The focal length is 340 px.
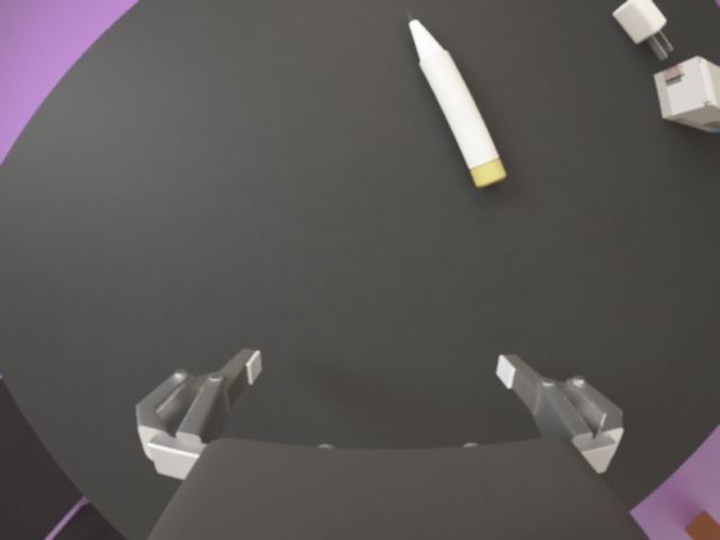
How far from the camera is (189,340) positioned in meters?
0.166

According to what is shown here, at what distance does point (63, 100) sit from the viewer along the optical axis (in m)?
0.145

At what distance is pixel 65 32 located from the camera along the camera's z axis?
81.4 centimetres

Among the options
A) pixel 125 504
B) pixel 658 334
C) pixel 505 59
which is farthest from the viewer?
pixel 125 504

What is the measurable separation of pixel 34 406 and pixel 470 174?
0.365 metres

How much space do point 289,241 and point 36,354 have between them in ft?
0.738

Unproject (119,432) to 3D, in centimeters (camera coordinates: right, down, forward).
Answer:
(-16.6, 11.2, 17.7)

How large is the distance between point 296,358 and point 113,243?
0.123m

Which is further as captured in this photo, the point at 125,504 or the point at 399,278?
the point at 125,504

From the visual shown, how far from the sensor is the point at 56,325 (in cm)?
16.7

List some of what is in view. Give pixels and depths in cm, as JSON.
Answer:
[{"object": "charger", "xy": [644, 24], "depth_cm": 11.7}, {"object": "marker", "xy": [458, 107], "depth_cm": 13.4}, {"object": "box", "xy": [691, 93], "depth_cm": 11.3}]

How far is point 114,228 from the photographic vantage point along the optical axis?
157mm

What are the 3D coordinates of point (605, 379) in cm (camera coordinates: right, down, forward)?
(15.4, 6.9, 16.8)

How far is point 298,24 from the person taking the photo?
142mm

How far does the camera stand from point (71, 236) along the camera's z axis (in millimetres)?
158

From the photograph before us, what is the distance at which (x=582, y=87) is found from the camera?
0.144 meters

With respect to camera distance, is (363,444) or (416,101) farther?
(363,444)
